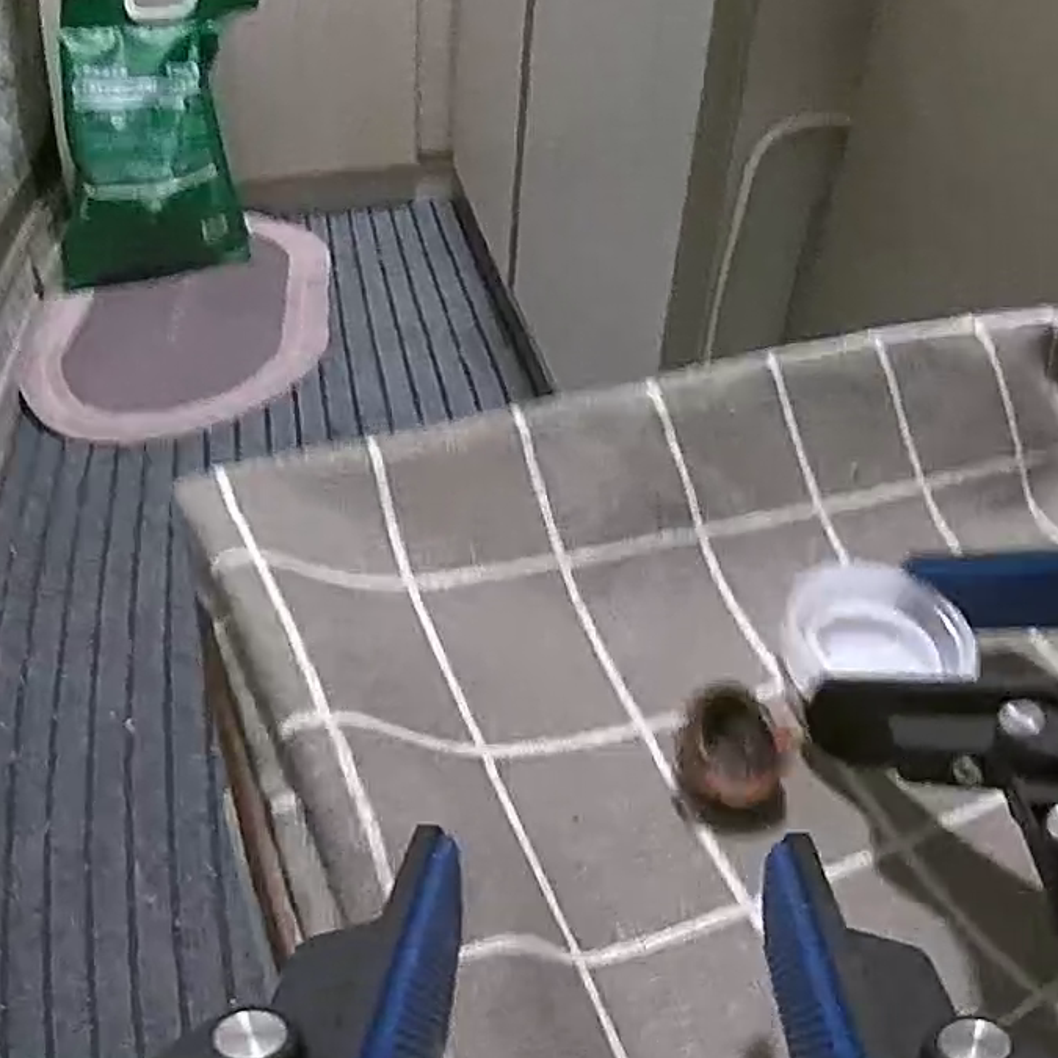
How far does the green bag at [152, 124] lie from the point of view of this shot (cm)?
Roughly 102.1 cm.

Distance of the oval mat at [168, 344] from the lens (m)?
1.035 m.

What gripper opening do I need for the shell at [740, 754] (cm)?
About 1.9 cm, judging by the image.

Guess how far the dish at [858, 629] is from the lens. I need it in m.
Close to 0.194 m.

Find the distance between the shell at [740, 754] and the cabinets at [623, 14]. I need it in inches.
They're about 24.1 in apart.

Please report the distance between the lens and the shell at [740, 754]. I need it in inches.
Roughly 6.6 in from the viewpoint.

